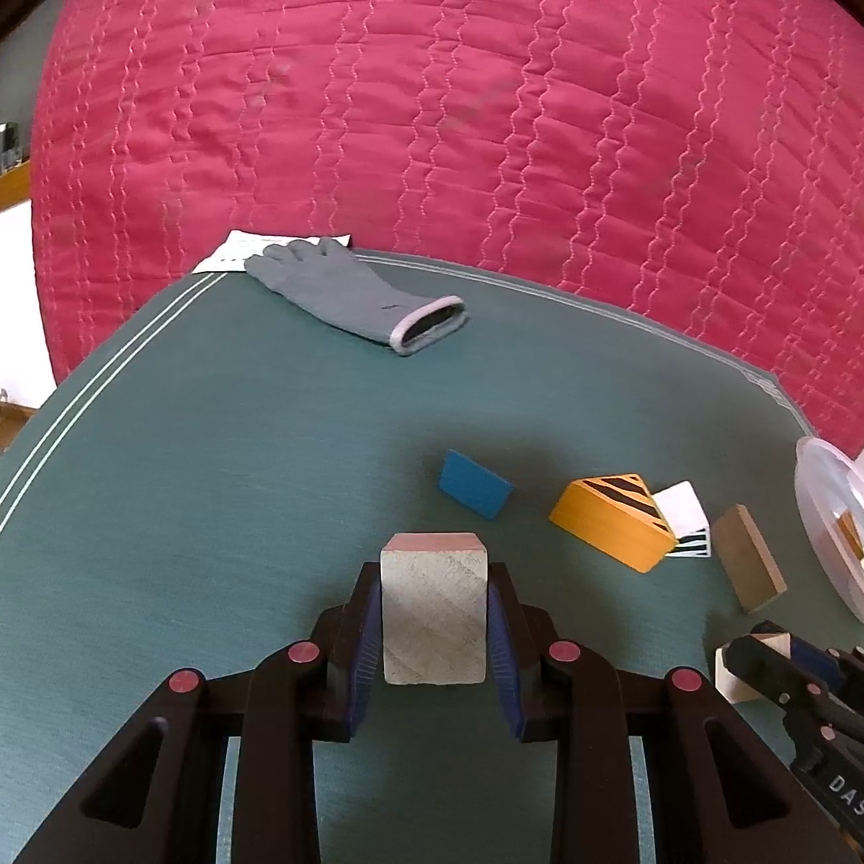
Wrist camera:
Prompt: Compute the real length of the blue block near x=466, y=481. I need it in cm. Answer in a sentence.
Response: At full length, the blue block near x=466, y=481 measures close to 3.1cm.

Prompt: The blue block near x=466, y=481 and the grey glove near x=322, y=277: which one is nearer to the camera? Answer in a sentence.
Response: Comparing the blue block near x=466, y=481 with the grey glove near x=322, y=277, the nearer to the camera is the blue block.

Prompt: Range to the orange striped block near x=614, y=514, in cm? Answer in a sentence.
Response: The orange striped block near x=614, y=514 sits 16.7cm from the camera.

